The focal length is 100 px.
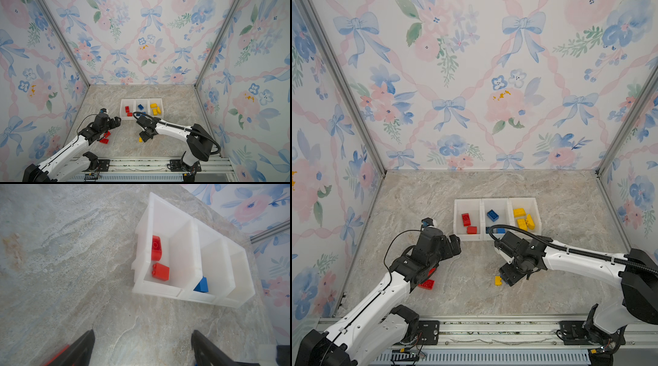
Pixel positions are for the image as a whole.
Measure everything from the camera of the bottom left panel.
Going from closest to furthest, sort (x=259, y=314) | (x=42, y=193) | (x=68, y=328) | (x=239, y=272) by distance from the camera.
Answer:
1. (x=68, y=328)
2. (x=42, y=193)
3. (x=239, y=272)
4. (x=259, y=314)

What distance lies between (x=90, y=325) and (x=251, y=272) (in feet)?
2.395

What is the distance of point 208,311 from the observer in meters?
0.312

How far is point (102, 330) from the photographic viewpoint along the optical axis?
182mm

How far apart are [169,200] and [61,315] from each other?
42.4 centimetres

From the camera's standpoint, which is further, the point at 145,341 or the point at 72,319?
the point at 145,341

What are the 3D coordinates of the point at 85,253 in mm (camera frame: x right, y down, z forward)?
(-113, -43, 199)

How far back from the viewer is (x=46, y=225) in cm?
18.2

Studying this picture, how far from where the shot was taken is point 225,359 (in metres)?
0.061

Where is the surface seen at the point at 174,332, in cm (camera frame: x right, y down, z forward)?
(7.5, 12.3, 24.4)

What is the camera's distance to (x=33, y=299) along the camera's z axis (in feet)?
0.504

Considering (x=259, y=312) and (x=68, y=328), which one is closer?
(x=68, y=328)

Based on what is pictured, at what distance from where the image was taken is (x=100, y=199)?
0.788ft

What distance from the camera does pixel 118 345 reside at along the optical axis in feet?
0.615

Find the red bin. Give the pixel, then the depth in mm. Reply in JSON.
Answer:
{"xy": [156, 291], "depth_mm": 206}

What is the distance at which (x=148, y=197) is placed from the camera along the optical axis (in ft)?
1.020

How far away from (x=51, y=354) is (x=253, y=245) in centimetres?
102.4

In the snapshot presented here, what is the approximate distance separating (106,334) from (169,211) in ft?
0.875
